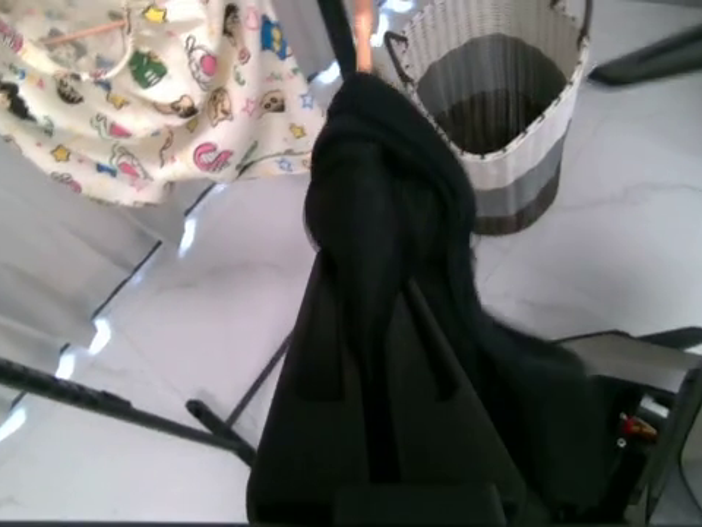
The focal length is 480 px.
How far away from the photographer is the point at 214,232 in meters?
1.529

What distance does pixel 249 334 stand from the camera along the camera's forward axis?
1.328 m

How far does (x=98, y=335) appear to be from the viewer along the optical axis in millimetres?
1438

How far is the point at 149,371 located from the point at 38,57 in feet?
3.465

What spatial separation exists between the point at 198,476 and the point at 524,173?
104.3 centimetres

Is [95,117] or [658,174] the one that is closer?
[95,117]

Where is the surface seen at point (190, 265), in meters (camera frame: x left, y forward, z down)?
(0.509, 1.487, 0.008)

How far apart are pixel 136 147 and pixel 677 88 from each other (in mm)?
1451

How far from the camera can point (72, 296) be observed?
139.1 cm

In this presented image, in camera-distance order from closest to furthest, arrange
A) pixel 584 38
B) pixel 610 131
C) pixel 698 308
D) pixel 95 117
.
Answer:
1. pixel 95 117
2. pixel 584 38
3. pixel 698 308
4. pixel 610 131

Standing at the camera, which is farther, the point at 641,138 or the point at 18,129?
the point at 641,138

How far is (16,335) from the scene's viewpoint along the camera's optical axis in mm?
1292

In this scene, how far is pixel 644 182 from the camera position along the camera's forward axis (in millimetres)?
1273

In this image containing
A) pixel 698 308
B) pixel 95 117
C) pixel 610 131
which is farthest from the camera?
pixel 610 131

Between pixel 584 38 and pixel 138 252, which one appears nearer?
pixel 584 38

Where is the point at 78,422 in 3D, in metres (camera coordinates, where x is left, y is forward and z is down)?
(0.785, 1.309, 0.459)

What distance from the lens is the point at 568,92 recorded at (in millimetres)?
872

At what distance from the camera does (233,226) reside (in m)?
1.522

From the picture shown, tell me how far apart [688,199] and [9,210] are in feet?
5.540

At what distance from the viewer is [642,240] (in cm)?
120.2

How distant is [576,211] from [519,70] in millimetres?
387

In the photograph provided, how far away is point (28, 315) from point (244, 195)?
2.415ft

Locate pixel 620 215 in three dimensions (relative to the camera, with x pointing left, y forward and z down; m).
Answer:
(-0.676, 1.246, -0.119)
